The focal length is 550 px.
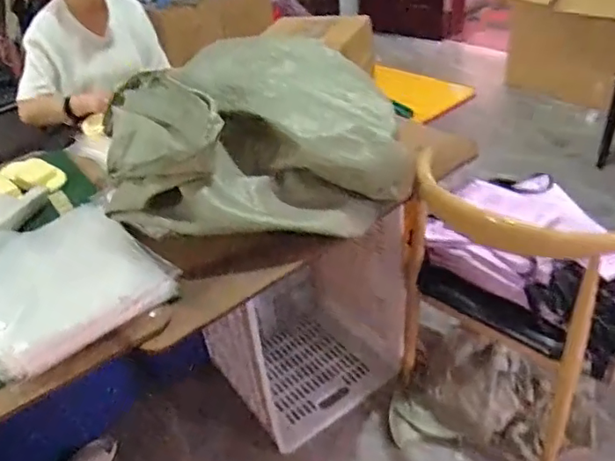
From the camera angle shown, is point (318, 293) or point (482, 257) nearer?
point (482, 257)

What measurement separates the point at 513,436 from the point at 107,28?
156.7 cm

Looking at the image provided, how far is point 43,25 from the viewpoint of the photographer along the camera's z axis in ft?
5.11

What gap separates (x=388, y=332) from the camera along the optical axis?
1.59 m

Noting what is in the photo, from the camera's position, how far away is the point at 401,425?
1.45 m

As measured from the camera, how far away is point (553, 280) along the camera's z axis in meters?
1.15

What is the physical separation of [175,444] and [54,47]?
1181 millimetres

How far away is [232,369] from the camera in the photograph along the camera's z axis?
61.91 inches

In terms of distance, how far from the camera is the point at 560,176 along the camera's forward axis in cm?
229.6

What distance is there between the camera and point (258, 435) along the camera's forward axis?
58.30 inches

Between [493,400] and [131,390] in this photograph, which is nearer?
[493,400]

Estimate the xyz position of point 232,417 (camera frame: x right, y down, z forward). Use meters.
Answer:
(-0.207, 0.517, 1.523)

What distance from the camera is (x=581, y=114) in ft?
7.59

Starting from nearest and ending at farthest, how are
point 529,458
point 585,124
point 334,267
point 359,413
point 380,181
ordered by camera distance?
point 380,181
point 529,458
point 359,413
point 334,267
point 585,124

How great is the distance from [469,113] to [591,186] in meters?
0.61

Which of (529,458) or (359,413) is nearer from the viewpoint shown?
(529,458)

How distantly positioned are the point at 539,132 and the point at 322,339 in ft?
4.54

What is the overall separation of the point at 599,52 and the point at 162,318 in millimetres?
2109

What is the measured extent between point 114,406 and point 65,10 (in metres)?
1.14

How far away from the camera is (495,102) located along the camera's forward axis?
2506 mm

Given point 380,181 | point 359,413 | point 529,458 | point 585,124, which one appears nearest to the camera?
point 380,181

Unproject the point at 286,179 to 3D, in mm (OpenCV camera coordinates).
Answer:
(-45, -109, 1171)

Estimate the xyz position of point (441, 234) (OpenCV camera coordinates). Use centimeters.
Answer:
(30.4, 0.9, 128.6)
